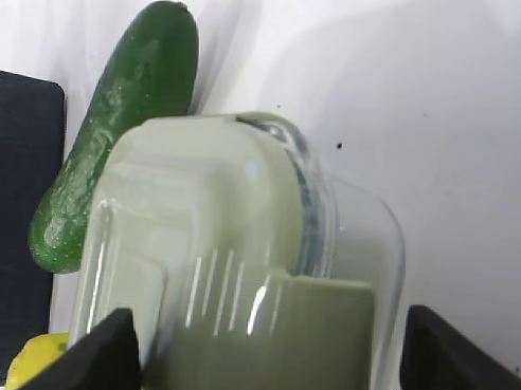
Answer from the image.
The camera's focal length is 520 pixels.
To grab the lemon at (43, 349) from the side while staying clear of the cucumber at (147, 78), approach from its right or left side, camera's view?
left
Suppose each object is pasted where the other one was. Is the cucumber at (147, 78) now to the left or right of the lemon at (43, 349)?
left
